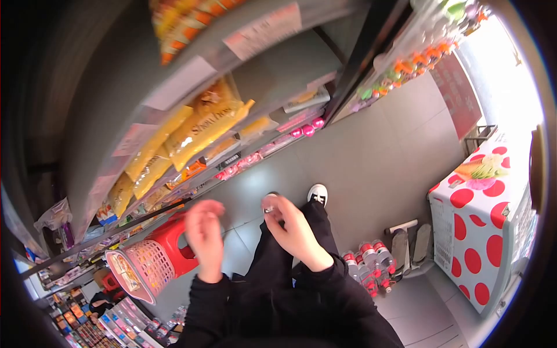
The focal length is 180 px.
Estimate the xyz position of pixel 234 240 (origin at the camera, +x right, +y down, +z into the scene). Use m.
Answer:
(-0.281, 0.528, 1.232)

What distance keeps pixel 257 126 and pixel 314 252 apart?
1.023 feet

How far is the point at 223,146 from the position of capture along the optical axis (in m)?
0.461

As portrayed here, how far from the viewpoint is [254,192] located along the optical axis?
1.244m

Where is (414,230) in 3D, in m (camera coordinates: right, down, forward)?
(1.022, 0.433, 0.917)

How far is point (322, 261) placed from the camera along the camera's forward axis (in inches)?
10.15

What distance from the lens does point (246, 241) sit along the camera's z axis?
121.5 cm

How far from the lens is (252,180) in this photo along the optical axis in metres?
1.268

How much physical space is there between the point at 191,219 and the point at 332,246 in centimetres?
54.1

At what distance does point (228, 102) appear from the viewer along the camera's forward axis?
0.235m

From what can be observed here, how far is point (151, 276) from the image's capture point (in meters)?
0.581

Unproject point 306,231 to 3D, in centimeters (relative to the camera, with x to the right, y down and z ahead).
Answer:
(5.6, 10.1, 27.6)

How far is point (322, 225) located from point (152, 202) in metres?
0.652

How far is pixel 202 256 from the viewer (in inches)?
9.91

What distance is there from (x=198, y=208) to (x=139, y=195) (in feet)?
0.594

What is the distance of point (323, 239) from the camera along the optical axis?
0.613 meters
